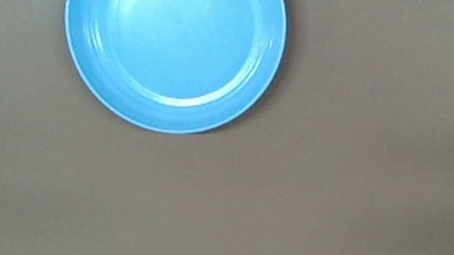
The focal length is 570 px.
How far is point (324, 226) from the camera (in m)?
0.561
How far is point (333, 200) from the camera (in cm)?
55.6
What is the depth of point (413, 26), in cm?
52.3
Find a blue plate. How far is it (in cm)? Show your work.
Pixel: (177, 6)
Edge pixels: (66, 21), (285, 21)
Apparent size = 285 - 66 = 219 px
Physical size ~ 19.8 cm
Depth = focal length * physical size / apparent size = 570 * 19.8 / 219 = 51.5 cm
